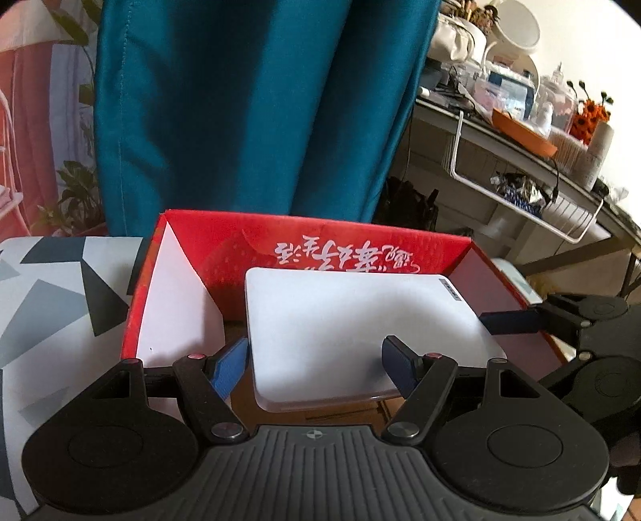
Question: what depth is point 302,45 at
[centimeters]
Answer: 22 centimetres.

Question: Looking at this photo, what's the depth of the open red box at 223,241 in centimeters?
Answer: 23 centimetres.

Question: Point 484,310 is less than 50 centimetres from camera, true?
Answer: Yep.

Question: Work out how far point 201,311 is from the camera's viewpoint. [centimeters]
Answer: 22 centimetres.

